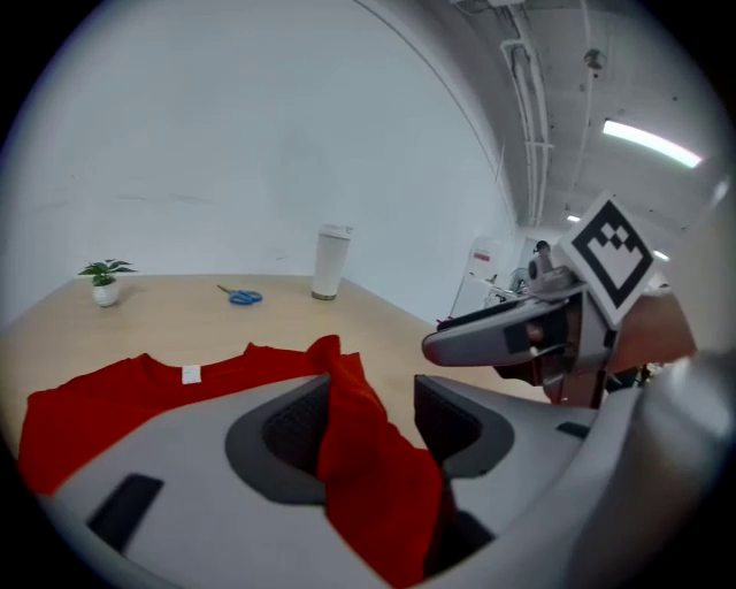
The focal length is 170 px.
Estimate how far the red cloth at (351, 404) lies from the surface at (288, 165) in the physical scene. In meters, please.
0.645 m.
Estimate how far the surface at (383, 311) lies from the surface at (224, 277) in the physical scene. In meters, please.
0.470 m.
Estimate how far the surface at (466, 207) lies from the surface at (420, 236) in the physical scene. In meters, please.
0.739 m.
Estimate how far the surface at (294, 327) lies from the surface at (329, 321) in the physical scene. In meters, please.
0.075 m.
